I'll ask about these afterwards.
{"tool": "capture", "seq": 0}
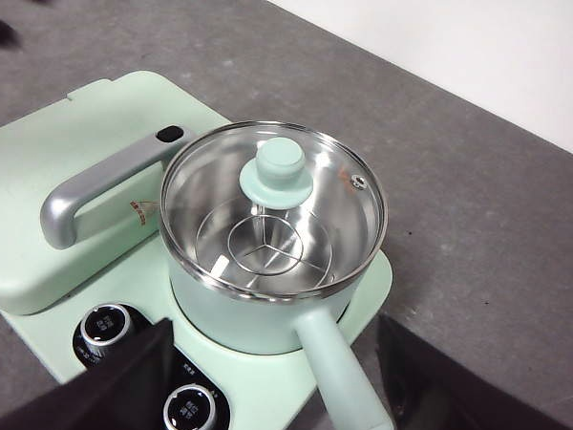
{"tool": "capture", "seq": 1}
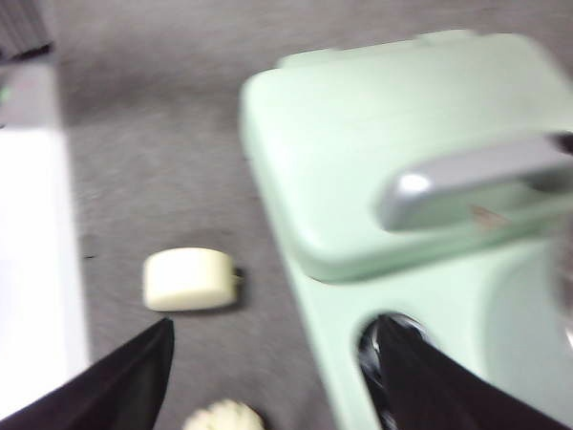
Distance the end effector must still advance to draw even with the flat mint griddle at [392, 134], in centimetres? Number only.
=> 19.6
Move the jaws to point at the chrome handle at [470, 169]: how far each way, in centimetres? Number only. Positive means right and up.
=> (10.7, 1.6)
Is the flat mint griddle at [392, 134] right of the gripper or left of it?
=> right
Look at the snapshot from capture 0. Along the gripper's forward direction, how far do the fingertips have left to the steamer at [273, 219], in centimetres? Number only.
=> 18.7
